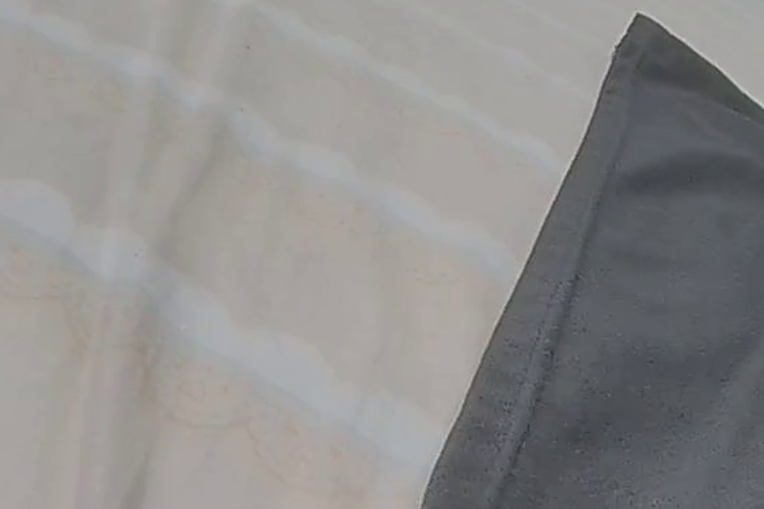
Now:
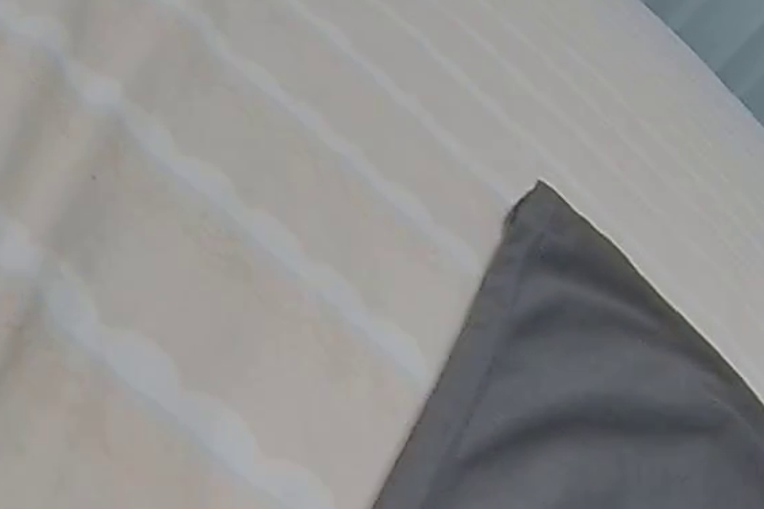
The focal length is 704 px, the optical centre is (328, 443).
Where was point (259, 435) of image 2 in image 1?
[432, 205]
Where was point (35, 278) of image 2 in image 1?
[219, 111]
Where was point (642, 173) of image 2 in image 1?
[730, 35]
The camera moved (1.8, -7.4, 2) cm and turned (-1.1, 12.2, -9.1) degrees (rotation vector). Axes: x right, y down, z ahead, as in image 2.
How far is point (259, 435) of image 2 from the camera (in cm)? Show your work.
Match in image 1: (432, 205)
Lens distortion: too large to triangulate
Estimated depth ~ 19.5 cm
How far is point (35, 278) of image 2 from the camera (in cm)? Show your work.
Match in image 1: (219, 111)
Lens distortion: too large to triangulate
Estimated depth ~ 18.0 cm
